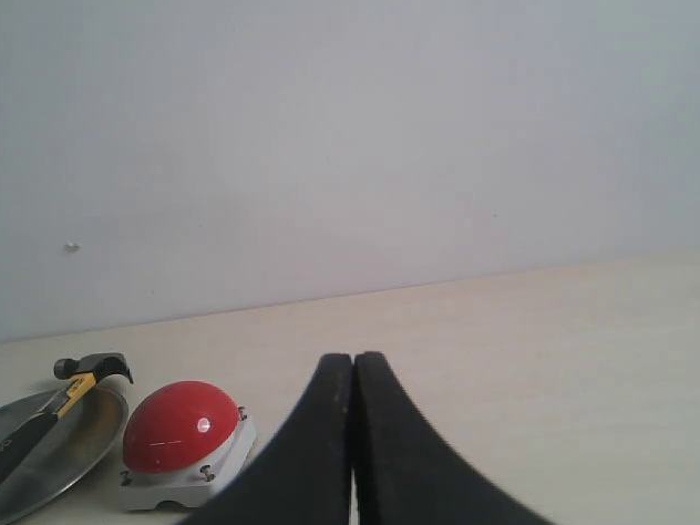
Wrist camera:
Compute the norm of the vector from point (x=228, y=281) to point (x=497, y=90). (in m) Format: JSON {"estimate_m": 0.425}
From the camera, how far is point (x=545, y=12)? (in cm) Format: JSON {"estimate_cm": 59.3}
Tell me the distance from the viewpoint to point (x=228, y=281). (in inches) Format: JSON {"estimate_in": 29.7}
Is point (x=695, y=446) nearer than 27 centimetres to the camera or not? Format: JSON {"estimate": false}
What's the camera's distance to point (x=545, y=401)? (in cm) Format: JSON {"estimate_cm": 47.7}
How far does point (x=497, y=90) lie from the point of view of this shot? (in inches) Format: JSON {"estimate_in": 24.8}
